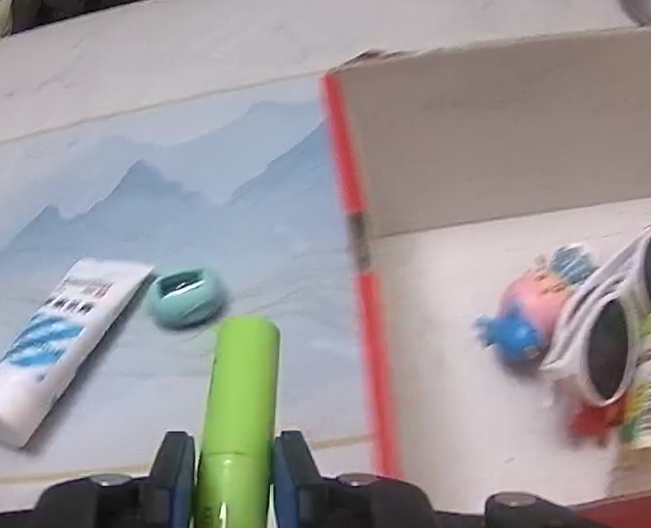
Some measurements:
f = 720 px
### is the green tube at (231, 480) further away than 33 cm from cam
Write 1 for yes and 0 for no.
0

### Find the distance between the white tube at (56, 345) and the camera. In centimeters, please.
Its depth is about 34.7 cm.

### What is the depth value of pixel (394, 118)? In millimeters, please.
The depth is 341 mm.

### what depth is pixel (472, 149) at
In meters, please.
0.358 m, roughly.

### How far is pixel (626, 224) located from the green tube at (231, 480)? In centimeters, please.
Around 31.4 cm.

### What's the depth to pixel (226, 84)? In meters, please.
The depth is 0.524 m.

